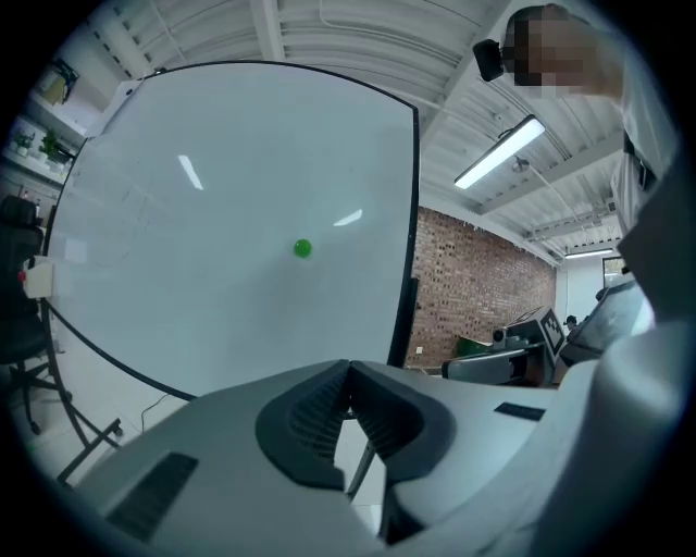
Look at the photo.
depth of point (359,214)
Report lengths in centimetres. 35.1 centimetres
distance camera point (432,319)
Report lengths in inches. 105.1 inches
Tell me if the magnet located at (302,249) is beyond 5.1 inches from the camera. yes
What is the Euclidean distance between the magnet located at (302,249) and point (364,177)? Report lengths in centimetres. 22.7 centimetres
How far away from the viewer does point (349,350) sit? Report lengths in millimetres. 339 millimetres
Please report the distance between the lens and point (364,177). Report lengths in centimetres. 35.8 centimetres
